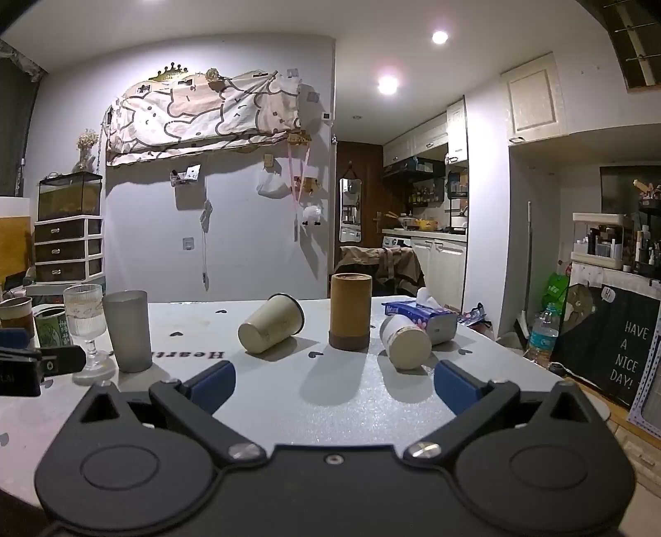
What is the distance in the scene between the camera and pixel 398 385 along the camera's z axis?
38.6cm

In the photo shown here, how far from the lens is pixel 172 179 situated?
1.163 metres

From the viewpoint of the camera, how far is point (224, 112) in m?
1.153

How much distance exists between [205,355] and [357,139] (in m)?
3.341

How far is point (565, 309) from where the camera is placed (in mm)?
1257

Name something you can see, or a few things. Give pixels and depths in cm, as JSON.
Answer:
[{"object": "cream cup", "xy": [270, 329], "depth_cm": 46.7}, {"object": "desk", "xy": [330, 397], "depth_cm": 35.9}]

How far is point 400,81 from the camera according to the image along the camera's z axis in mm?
1720

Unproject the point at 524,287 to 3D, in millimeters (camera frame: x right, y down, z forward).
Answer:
(1132, -5, 1633)

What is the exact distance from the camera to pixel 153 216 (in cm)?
119.8

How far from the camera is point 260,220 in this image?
1318mm

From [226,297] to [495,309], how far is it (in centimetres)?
151.7

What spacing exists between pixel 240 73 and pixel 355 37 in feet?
2.063

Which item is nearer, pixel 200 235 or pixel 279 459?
pixel 279 459

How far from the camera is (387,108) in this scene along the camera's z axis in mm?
2220

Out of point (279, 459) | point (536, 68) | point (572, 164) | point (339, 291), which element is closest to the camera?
point (279, 459)

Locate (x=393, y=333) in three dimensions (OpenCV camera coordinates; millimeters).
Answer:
(78, 64, 433)

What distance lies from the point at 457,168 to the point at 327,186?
1.551 m

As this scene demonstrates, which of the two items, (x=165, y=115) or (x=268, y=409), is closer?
(x=268, y=409)
